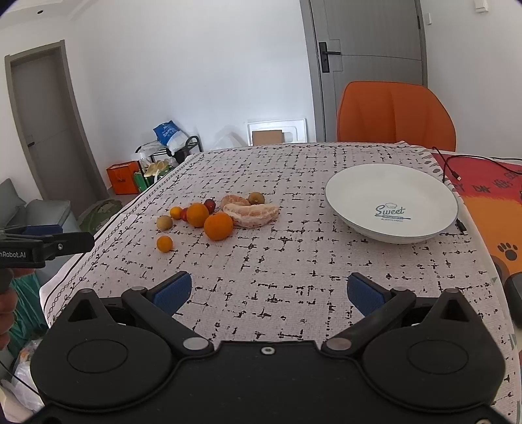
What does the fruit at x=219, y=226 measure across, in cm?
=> 4.3 cm
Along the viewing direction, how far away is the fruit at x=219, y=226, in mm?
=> 338 mm
